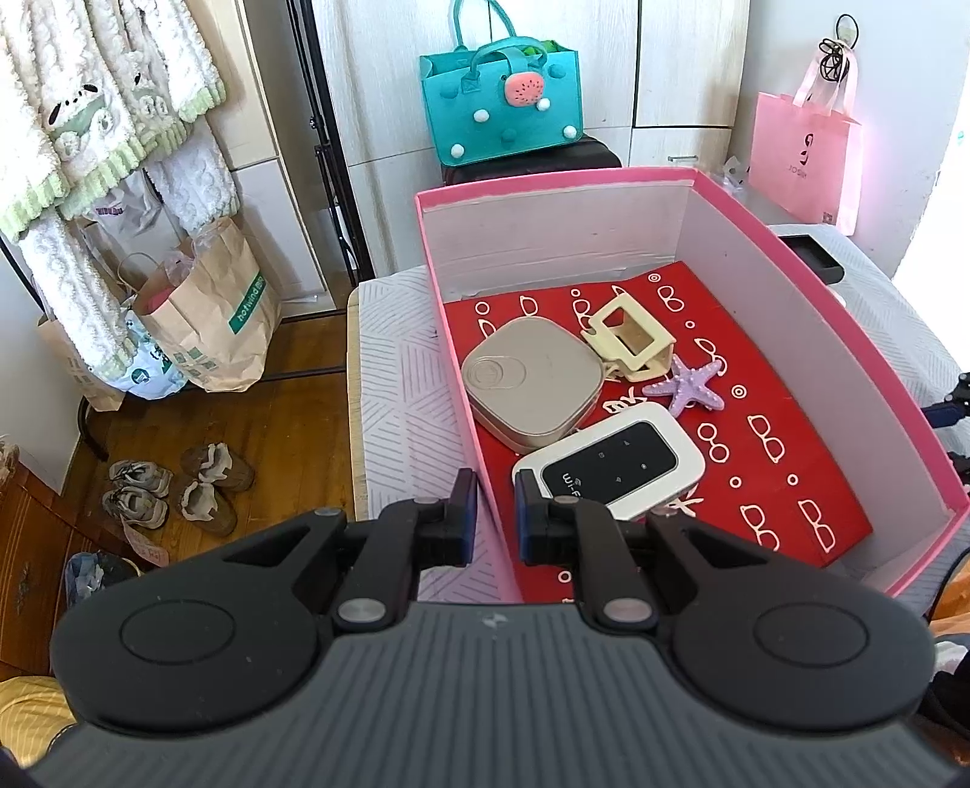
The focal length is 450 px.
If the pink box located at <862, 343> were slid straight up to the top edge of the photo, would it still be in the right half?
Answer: Yes.
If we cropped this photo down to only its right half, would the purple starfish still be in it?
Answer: Yes.
